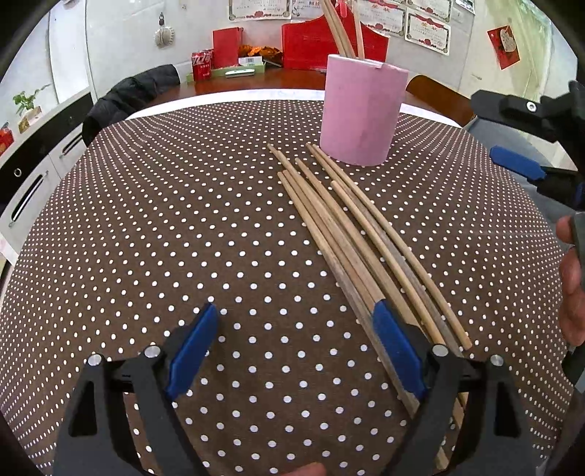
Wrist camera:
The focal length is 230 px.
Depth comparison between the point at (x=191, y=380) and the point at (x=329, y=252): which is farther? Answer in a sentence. The point at (x=329, y=252) is further away.
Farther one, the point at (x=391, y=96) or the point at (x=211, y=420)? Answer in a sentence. The point at (x=391, y=96) sits farther back.
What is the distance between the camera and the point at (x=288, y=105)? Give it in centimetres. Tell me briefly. Close to 33 cm.
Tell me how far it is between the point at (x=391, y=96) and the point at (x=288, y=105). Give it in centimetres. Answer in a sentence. My estimate is 22 cm.
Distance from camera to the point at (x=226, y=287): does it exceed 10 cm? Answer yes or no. yes
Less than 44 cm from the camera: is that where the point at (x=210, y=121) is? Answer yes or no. yes
